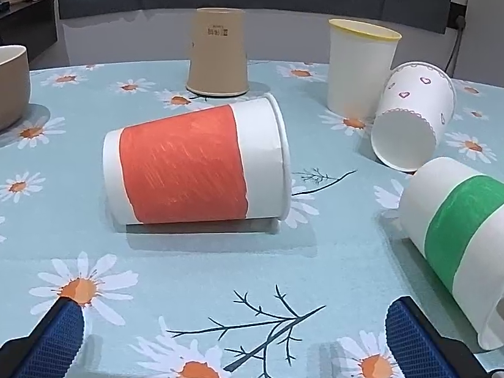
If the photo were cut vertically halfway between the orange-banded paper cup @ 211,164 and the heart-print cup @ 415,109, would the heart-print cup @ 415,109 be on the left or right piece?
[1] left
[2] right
[2] right
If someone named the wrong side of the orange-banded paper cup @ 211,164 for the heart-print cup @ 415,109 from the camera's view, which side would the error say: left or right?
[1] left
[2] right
[1] left
